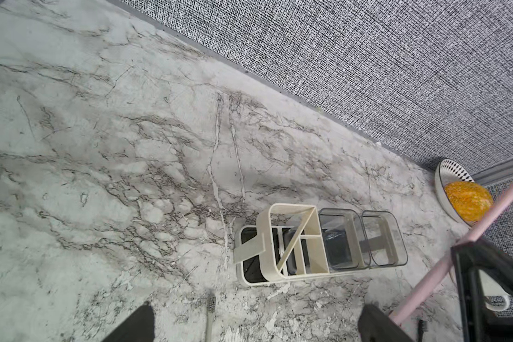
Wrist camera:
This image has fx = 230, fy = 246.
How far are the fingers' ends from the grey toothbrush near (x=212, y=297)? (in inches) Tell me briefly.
Estimated at 9.1 inches.

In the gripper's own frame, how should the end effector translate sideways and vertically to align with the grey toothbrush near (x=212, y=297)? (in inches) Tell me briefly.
Go 2.1 inches left and 6.7 inches down.

